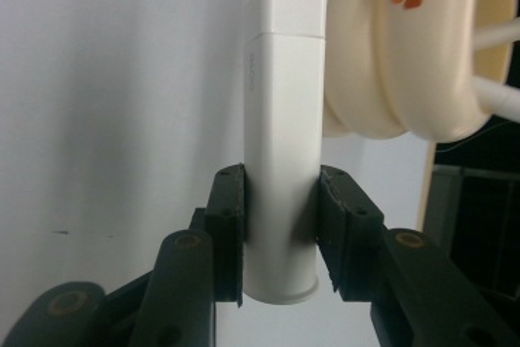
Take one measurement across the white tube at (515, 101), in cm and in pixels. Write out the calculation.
Physical size ≈ 1.3 cm
Edges: (510, 119), (519, 90)
Size in pixels = √((519 − 510)² + (119 − 90)²) = 30 px
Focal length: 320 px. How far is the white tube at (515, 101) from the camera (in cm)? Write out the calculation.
Distance = focal length × physical size ÷ size in pixels = 320 × 1.3 ÷ 30 = 13.9 cm
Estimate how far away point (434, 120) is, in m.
0.14
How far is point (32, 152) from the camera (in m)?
0.11
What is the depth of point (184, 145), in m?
0.15
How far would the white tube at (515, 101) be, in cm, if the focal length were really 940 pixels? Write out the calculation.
Distance = focal length × physical size ÷ size in pixels = 940 × 1.3 ÷ 30 = 40.7 cm
